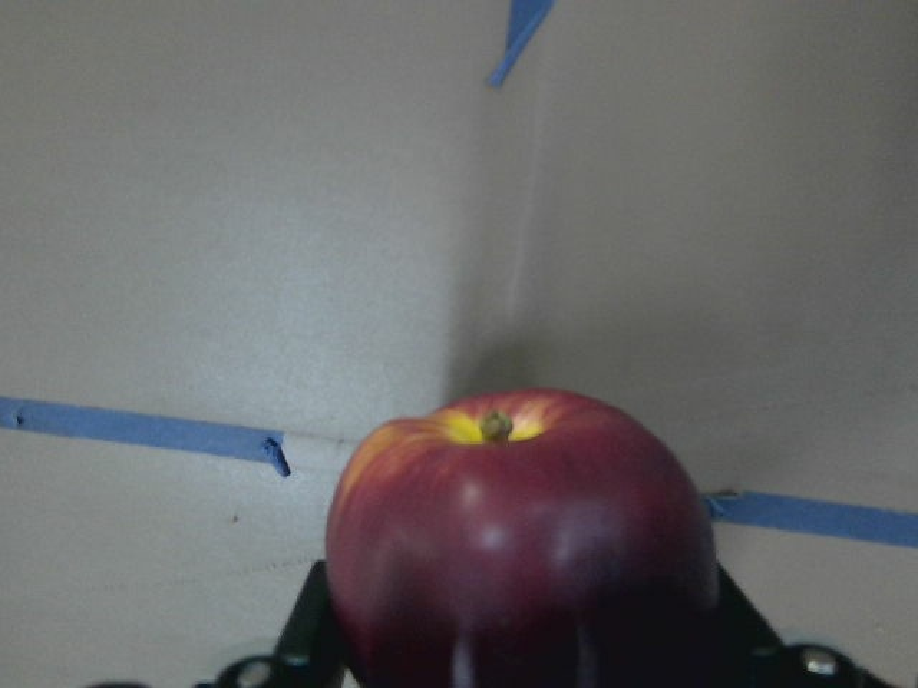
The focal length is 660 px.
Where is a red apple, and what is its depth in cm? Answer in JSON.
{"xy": [521, 543], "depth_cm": 11.4}
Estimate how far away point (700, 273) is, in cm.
16.2
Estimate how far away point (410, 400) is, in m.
0.179
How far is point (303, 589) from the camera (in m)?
0.135
